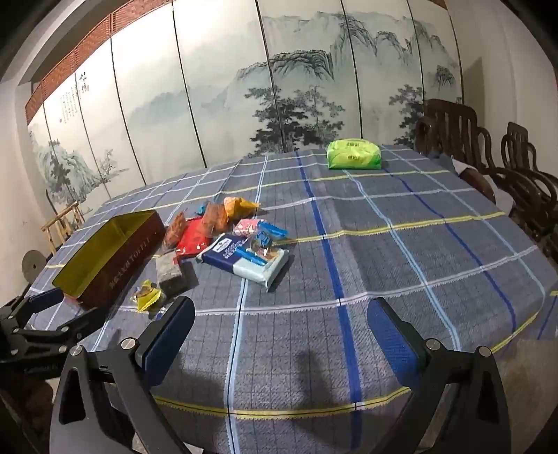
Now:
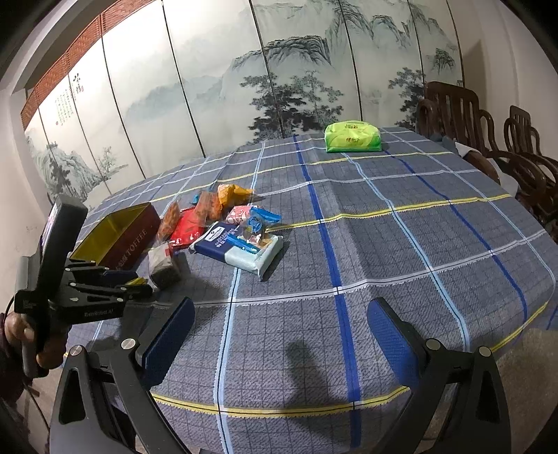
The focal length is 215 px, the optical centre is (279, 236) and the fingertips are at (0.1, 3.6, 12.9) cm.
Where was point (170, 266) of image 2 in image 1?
[179, 275]
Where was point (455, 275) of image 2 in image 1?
[448, 289]
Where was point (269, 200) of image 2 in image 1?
[273, 214]
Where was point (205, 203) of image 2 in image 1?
[211, 214]
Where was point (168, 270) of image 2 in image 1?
[177, 279]
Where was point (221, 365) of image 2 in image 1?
[231, 370]
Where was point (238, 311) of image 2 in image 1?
[246, 319]
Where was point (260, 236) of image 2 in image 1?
[267, 249]
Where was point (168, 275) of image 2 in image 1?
[176, 283]
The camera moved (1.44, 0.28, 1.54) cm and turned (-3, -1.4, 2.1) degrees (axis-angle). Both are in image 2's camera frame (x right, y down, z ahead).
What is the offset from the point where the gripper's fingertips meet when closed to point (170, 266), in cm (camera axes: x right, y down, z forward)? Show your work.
In image 1: (179, 275)
Lens distortion: too large to triangulate
Depth: about 23.5 cm
Right of the camera: about -13.2 cm
Down from the camera: about 3.7 cm
Offset = (right, down, depth) - fingertips = (-13.2, 3.7, 23.5) - (0.1, 3.6, 12.9) = (-13.3, 0.1, 10.6) cm
Between the fingers? no
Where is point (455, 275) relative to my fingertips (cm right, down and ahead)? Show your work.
In image 1: (448, 289)
Lens distortion: too large to triangulate
Depth: about 16.7 cm
Right of the camera: about 18.5 cm
Down from the camera: about 4.1 cm
Offset = (right, down, depth) - fingertips = (18.5, 4.1, 16.7) - (0.1, 3.6, 12.9) = (18.4, 0.5, 3.8) cm
Between the fingers? no
